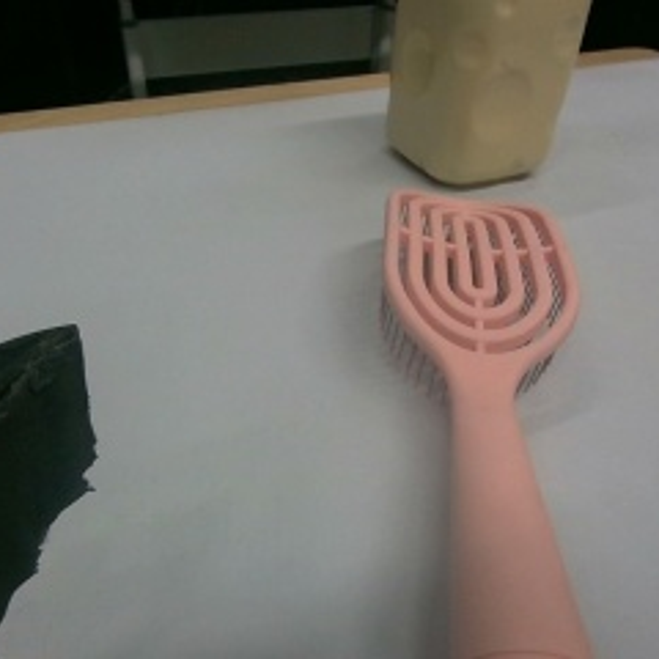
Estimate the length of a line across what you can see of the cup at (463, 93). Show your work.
Physical size ≈ 9.7 cm
Opposite edges: (391, 93), (564, 93)
Size in the image = 564 − 391 = 173 px
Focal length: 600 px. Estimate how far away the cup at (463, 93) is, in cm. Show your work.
Depth = focal length × physical size / size in the image = 600 × 9.7 / 173 = 33.6 cm
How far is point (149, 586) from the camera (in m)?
0.162
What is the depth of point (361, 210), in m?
0.329
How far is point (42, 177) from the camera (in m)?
0.346
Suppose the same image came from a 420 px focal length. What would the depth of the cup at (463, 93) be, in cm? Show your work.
Depth = focal length × physical size / size in the image = 420 × 9.7 / 173 = 23.5 cm
